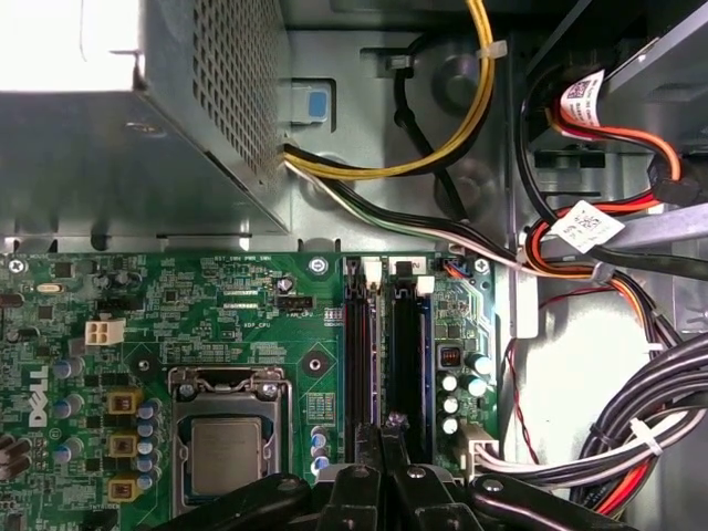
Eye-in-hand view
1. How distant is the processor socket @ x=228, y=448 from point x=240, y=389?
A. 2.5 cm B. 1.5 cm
A
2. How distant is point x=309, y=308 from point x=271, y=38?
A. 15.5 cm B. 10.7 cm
B
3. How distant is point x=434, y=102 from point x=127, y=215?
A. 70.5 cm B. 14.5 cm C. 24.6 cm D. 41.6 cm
B
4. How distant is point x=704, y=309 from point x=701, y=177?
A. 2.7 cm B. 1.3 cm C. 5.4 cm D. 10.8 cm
C
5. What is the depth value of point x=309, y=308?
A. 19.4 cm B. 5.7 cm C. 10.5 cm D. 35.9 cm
A
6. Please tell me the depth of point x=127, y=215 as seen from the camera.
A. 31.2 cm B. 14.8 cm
B
